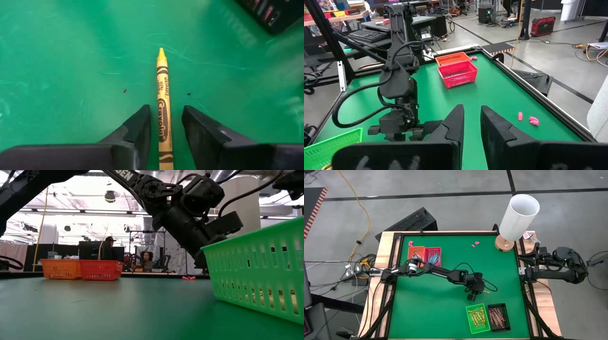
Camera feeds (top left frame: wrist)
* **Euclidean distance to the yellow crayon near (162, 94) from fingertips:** 0.6 inches
